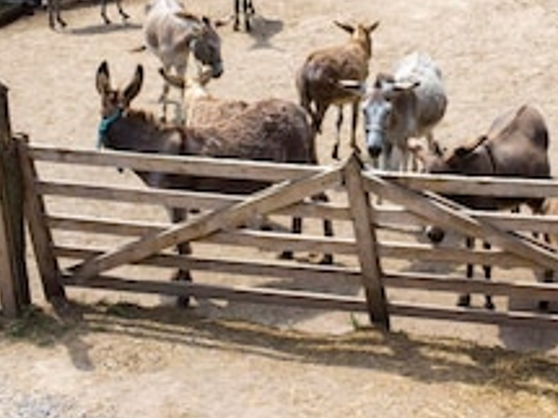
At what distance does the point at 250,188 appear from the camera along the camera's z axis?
27.7 ft

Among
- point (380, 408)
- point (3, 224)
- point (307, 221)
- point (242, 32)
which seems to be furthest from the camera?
point (242, 32)

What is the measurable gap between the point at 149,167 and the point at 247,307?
130 cm

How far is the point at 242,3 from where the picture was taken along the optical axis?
1604cm

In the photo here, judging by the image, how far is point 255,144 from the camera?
859 cm

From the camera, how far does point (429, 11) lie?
15.5m

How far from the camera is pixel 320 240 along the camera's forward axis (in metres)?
7.17

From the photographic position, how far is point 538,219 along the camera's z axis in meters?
6.63

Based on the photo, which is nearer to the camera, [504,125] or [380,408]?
[380,408]

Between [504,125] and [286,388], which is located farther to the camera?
[504,125]

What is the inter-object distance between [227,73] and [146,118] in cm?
514

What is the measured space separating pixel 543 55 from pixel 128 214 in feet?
19.0

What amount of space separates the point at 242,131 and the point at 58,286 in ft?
5.72

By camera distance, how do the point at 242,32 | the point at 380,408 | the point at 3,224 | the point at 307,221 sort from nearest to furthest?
the point at 380,408, the point at 3,224, the point at 307,221, the point at 242,32

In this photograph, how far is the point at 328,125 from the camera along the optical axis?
38.9 feet

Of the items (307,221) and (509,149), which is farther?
(307,221)

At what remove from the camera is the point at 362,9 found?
52.4ft

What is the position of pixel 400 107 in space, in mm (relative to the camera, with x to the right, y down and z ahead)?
(968, -802, 9070)

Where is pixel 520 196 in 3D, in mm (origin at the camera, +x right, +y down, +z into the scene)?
(1356, -71, 6403)

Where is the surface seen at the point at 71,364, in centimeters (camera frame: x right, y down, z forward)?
(-124, 93, 719)

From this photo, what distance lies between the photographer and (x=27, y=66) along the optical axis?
14422 millimetres

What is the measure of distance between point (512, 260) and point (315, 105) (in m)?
4.25

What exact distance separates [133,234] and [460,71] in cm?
626
